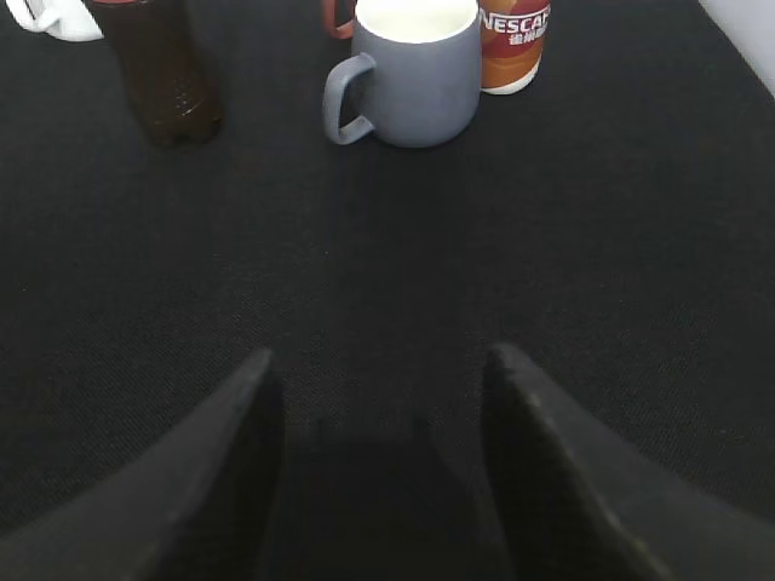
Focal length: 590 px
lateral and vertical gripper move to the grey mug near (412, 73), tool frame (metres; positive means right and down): [+0.021, -0.034]
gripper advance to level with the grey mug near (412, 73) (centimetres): 25.7
